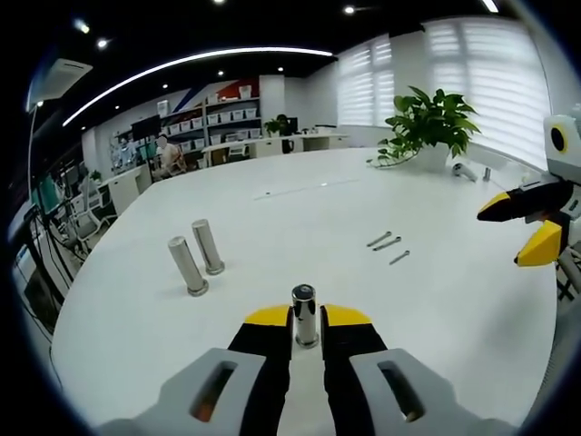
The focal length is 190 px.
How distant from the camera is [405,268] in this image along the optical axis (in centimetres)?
19.8

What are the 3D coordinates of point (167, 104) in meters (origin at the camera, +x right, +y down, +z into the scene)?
(-3.674, -3.167, 3.466)

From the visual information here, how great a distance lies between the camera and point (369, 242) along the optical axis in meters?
0.251

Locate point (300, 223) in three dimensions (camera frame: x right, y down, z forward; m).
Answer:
(-0.005, 0.004, 0.305)

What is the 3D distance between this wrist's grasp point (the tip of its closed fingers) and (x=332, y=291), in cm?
7.0

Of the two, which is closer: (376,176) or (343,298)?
(343,298)

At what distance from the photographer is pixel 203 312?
15.5cm

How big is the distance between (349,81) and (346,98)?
0.419 metres

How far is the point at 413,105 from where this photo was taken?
0.577 m

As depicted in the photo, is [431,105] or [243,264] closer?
[243,264]

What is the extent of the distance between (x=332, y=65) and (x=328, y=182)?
186.30 inches

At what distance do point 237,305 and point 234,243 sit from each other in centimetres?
11.3

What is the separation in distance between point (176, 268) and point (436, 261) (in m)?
0.341

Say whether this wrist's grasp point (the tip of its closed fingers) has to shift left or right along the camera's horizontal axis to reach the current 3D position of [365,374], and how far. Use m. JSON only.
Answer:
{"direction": "right", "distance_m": 0.016}

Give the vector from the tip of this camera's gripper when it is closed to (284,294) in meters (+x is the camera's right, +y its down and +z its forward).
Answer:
(-0.022, 0.014, 0.064)

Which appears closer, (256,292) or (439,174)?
(256,292)

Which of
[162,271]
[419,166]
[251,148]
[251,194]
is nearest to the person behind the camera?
[162,271]

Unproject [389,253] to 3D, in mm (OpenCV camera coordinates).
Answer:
(110, 41, 224)

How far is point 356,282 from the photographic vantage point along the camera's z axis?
0.187 metres

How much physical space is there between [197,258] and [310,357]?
196 mm

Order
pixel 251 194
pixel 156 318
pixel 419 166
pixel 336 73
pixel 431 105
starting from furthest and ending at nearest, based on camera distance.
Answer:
1. pixel 336 73
2. pixel 419 166
3. pixel 431 105
4. pixel 251 194
5. pixel 156 318

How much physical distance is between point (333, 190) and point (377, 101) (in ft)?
10.691

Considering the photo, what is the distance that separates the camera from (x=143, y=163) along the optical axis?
2.682 m

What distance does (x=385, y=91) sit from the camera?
2438mm

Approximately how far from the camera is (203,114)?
3.968 m

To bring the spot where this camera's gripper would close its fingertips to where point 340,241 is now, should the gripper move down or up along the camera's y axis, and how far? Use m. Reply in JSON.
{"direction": "up", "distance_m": 0.031}

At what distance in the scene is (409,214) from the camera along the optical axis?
314 millimetres
